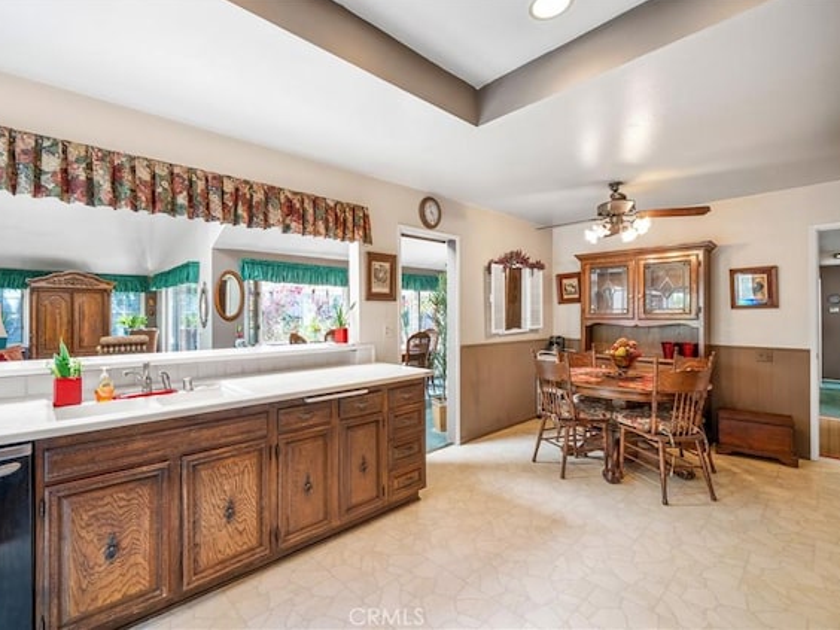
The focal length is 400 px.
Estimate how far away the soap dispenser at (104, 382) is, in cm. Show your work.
Edge pixels: (103, 368), (107, 401)
Physical size ~ 16.7 cm
Size in pixels = sqrt((107 - 103)**2 + (401 - 368)**2) = 33 px
Depth = focal length * physical size / size in pixels = 400 * 16.7 / 33 = 202.4 cm
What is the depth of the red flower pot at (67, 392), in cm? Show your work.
Edge pixels: (67, 377), (67, 406)
Physical size ~ 13.2 cm
Size in pixels = 406 - 377 = 29 px
Depth = focal length * physical size / size in pixels = 400 * 13.2 / 29 = 182.1 cm
